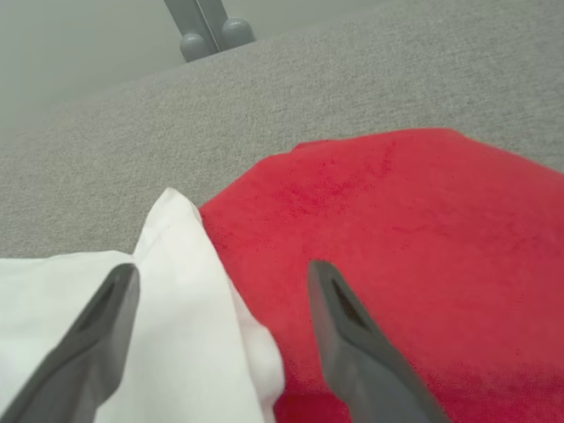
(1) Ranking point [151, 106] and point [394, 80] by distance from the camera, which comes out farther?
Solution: point [151, 106]
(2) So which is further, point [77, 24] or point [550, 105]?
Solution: point [77, 24]
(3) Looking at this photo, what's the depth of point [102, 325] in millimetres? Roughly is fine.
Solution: 81 millimetres
